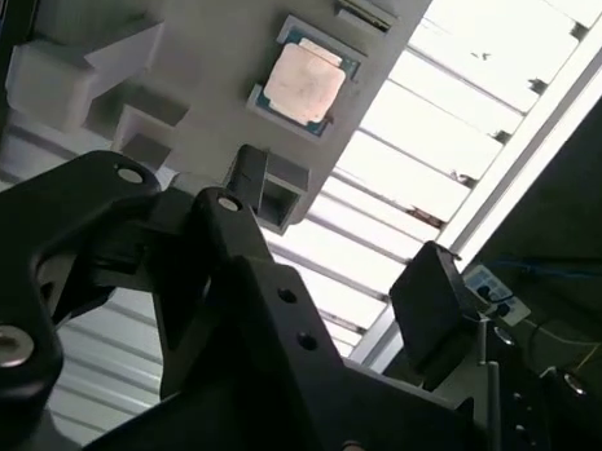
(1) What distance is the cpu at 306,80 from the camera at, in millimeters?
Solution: 326 mm
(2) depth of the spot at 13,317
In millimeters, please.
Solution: 63 mm
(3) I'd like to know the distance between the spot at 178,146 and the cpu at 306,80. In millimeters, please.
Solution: 104 mm
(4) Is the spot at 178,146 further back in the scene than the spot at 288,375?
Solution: Yes
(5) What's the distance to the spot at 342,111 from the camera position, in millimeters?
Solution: 348 mm
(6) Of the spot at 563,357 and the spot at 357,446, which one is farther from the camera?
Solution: The spot at 563,357
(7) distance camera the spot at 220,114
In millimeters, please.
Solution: 353 mm
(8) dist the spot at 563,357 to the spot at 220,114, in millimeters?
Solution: 1450 mm
